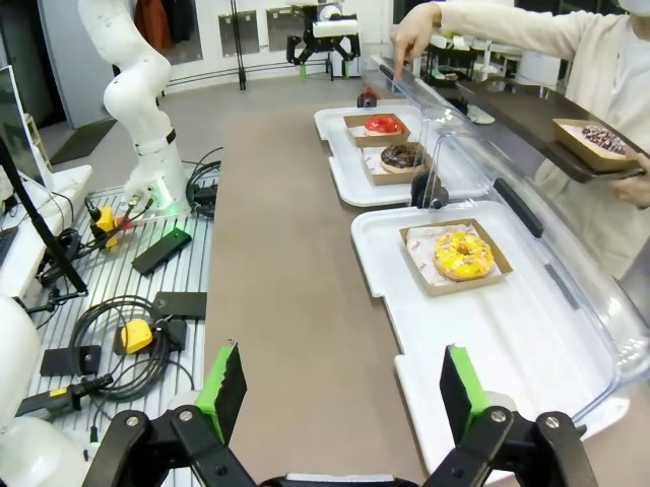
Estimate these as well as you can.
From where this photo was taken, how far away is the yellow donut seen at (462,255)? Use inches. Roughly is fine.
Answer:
21 in
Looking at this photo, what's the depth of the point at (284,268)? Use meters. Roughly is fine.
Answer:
0.58 m
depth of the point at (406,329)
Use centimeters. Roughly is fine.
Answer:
48 cm
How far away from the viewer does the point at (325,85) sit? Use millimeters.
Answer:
3539 mm
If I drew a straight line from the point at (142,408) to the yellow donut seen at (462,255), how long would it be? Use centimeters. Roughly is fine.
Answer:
59 cm
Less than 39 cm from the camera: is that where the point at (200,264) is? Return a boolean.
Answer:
False
